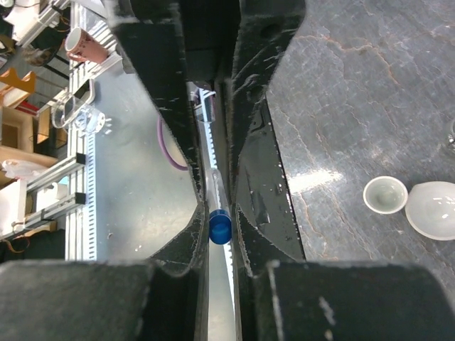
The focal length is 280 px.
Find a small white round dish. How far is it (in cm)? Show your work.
Position in the image: (430, 206)
Edge pixels: (430, 182), (430, 237)
Apparent span = 237 - 182 = 55 px
True span: about 6.2 cm
Depth = focal length * true span / apparent span = 280 * 6.2 / 55 = 31.6 cm
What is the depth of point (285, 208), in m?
0.422
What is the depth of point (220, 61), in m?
0.142
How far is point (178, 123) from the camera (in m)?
0.127
